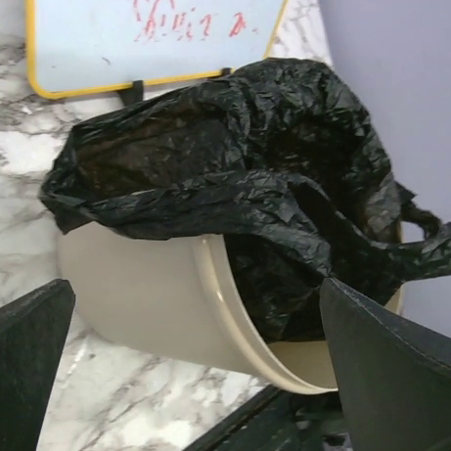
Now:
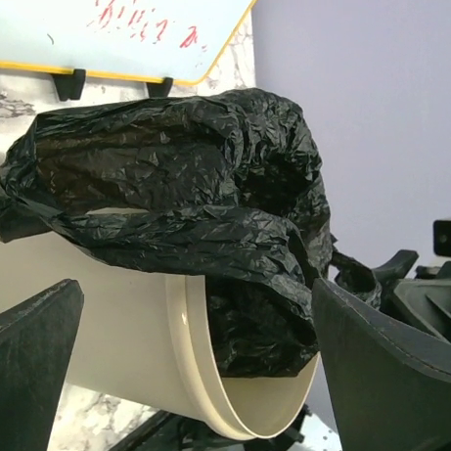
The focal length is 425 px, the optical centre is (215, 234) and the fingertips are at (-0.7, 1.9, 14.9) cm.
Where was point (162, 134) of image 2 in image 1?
[178, 120]
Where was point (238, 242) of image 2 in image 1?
[232, 200]
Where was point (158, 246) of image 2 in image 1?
[168, 216]
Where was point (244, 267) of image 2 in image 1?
[236, 222]
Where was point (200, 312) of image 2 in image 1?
[224, 271]
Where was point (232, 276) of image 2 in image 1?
[226, 231]
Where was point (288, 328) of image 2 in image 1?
[297, 274]
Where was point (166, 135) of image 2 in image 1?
[182, 120]
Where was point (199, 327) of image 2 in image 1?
[226, 285]
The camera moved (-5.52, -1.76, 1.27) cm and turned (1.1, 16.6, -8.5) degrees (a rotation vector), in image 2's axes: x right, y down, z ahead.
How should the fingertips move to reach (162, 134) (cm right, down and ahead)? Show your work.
In image 1: (178, 120)
Lens distortion: small
Without the rotation = (178, 120) rotated by (-1.1, -16.6, 8.5) degrees = (66, 108)
Shift in x = 66 − 162 = -96 px
Pixels from centre = 66 − 215 = -149 px
Depth = (focal length × move right − pixels from centre × move ahead) / shift = (425 × (-5.52) − (-149) × 1.27) / (-96) = (-2346 − (-189.23)) / (-96) = -2156.77 / (-96) = 22.5 cm
Right of the camera = (x − centre x) × depth / focal length = (162 − 215) × 22.5 / 425 = -2.8 cm
Down from the camera = (y − centre y) × depth / focal length = (134 − 234) × 22.5 / 425 = -5.3 cm
Offset = (right, down, depth) − fingertips = (-2.8, -5.3, 22.5) − (-0.7, 1.9, 14.9) = (-2.1, -7.2, 7.6) cm
Between the fingers? no
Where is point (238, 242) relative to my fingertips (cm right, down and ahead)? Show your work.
In image 1: (232, 200)
Lens distortion: small
Without the rotation = (232, 200) rotated by (-1.1, -16.6, 8.5) degrees = (112, 201)
Shift in x = 112 − 238 = -126 px
Pixels from centre = 112 − 215 = -103 px
Depth = (focal length × move right − pixels from centre × move ahead) / shift = (425 × (-5.52) − (-103) × 1.27) / (-126) = (-2346 − (-130.81)) / (-126) = -2215.19 / (-126) = 17.6 cm
Right of the camera = (x − centre x) × depth / focal length = (238 − 215) × 17.6 / 425 = 1.0 cm
Down from the camera = (y − centre y) × depth / focal length = (242 − 234) × 17.6 / 425 = 0.3 cm
Offset = (right, down, depth) − fingertips = (1.0, 0.3, 17.6) − (-0.7, 1.9, 14.9) = (1.7, -1.6, 2.7) cm
Between the fingers? no
